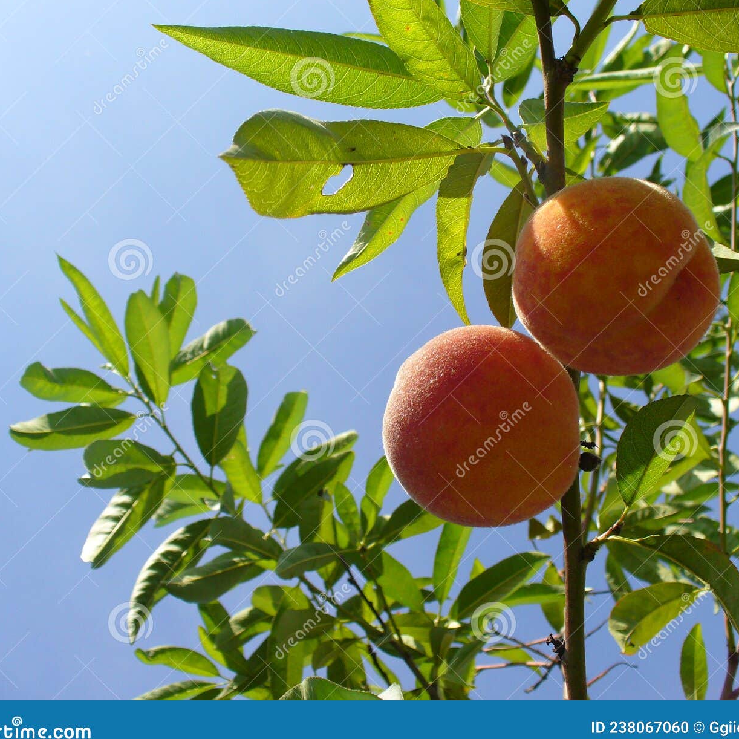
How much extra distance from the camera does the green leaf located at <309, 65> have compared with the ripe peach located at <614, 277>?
0.050m
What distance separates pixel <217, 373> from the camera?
0.470m
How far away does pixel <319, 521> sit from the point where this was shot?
0.453m
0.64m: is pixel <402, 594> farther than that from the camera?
no
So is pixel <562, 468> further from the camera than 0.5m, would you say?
no
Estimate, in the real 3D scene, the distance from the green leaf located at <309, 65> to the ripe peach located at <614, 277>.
0.136m
